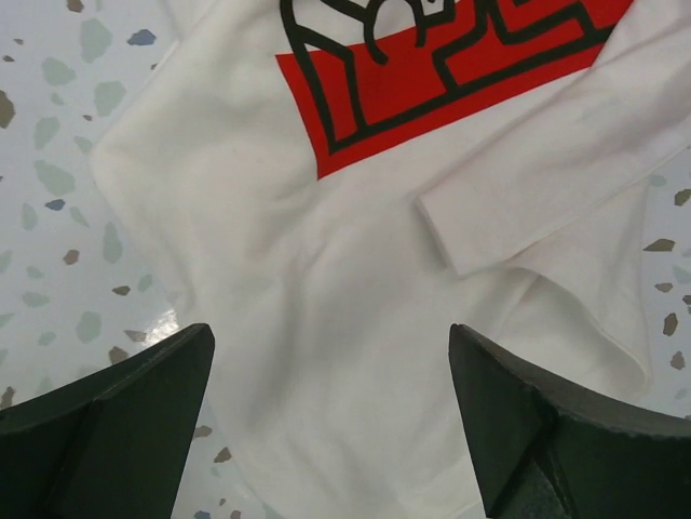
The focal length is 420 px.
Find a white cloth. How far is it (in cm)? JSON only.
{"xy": [495, 222], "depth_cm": 24.4}
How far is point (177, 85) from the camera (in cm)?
24.0
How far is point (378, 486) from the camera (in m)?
0.256
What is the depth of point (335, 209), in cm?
24.5
